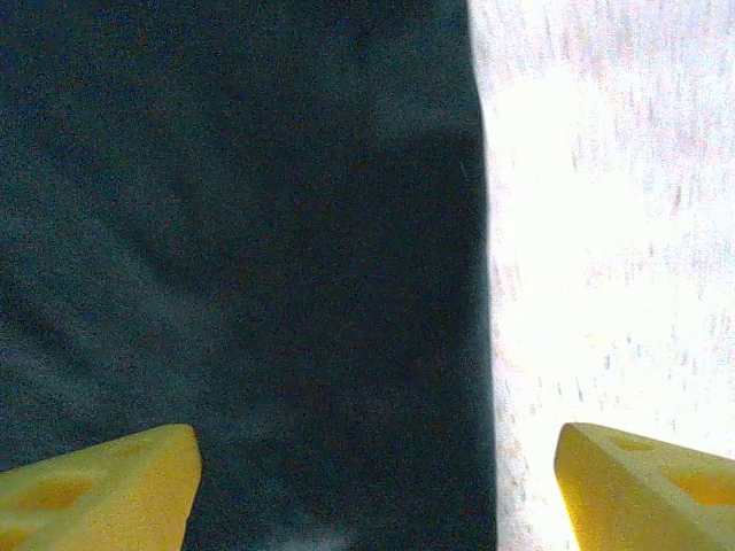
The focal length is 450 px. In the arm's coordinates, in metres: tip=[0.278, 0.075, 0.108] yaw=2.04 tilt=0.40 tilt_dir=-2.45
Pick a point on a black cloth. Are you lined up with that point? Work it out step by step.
Black cloth: pixel (244, 211)
Spot straight below the gripper: (396, 347)
Gap right in the image: about -0.063 m
Gap up in the image: about 0.058 m
Image right, in the arm's axes = (cos(yaw), sin(yaw)) = (cos(2.04), sin(2.04)) = (-0.452, 0.892)
Image up, in the arm's axes = (-sin(yaw), cos(yaw)) = (-0.892, -0.452)
Move = gap right * image right + gap up * image up = -0.063 * (-0.452, 0.892) + 0.058 * (-0.892, -0.452) = (-0.023, -0.082) m
Goal = tip + move = (0.278, 0.075) + (-0.023, -0.082) = (0.255, -0.007) m
Distance to move = sqrt((-0.023)^2 + (-0.082)^2) = 0.085 m
Lined up (within 0.02 m)? 0.085 >= 0.02, so no
